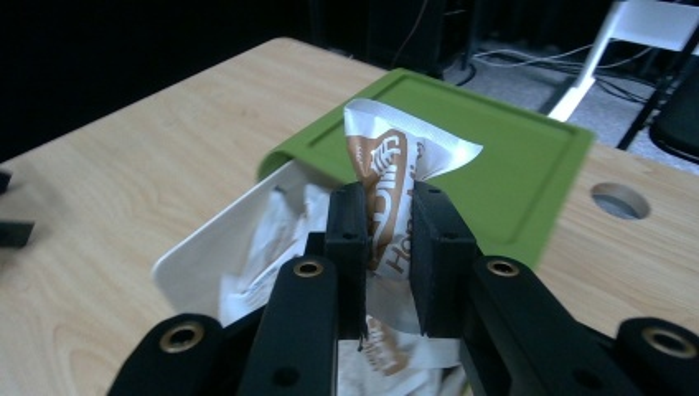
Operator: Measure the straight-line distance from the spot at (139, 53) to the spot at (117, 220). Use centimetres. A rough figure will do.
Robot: 83
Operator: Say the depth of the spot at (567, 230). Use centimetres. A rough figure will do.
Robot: 32
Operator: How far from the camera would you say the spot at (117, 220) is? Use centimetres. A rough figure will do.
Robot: 33
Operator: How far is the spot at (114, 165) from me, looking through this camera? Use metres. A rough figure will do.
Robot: 0.39
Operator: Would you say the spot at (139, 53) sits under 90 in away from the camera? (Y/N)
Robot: Y
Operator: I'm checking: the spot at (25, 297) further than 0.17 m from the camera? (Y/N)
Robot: Y
